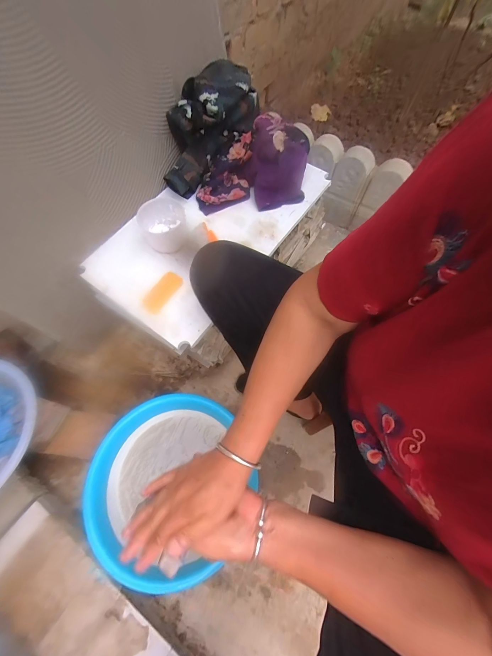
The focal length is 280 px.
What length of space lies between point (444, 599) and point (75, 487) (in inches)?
28.48

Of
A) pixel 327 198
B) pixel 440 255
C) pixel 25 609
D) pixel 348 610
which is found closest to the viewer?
pixel 440 255

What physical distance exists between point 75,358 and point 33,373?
109 mm

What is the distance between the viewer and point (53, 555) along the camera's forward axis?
0.514m

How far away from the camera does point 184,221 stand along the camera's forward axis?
0.600 meters

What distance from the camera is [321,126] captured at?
1.121 metres

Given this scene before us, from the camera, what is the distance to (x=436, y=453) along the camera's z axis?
0.242 meters

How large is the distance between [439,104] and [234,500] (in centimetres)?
155.8

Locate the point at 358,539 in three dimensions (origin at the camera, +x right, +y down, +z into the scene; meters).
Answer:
(0.119, 0.222, 0.291)

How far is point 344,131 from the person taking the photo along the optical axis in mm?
1098

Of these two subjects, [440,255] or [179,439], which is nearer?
[440,255]

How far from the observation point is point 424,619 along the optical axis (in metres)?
0.228

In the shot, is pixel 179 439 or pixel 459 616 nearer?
pixel 459 616

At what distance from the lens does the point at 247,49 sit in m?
0.897

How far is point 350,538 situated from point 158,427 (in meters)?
0.506

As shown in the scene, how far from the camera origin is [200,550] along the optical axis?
0.301m

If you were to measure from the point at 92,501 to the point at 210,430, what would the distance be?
0.265m

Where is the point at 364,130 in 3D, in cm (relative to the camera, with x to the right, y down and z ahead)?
(46.0, -76.5, 106.9)

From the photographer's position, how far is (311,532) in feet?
0.990

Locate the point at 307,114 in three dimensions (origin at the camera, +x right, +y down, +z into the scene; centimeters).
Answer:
(25.4, -88.6, 114.6)

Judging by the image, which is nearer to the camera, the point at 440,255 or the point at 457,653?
the point at 440,255

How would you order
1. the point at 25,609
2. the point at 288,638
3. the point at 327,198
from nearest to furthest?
1. the point at 25,609
2. the point at 288,638
3. the point at 327,198

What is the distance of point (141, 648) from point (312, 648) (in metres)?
0.322
